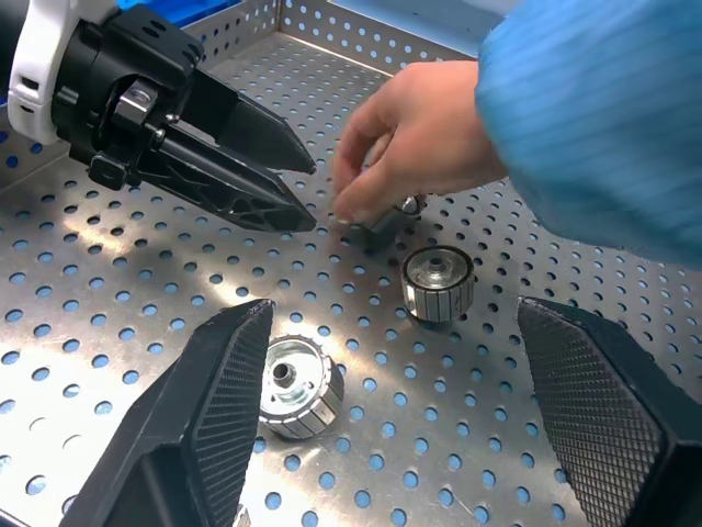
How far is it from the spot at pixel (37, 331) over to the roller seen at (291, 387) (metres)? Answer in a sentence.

I'd say 0.119 m.

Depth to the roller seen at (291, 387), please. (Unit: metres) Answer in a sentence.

I'd estimate 0.174 m.

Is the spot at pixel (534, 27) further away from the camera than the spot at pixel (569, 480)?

Yes

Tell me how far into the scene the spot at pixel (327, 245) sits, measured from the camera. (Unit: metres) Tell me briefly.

0.259 m from the camera.

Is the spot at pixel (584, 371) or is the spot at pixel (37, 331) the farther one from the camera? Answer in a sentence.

The spot at pixel (37, 331) is the more distant one.

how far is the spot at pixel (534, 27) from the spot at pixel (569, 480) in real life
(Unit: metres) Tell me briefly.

Close to 0.111 m.

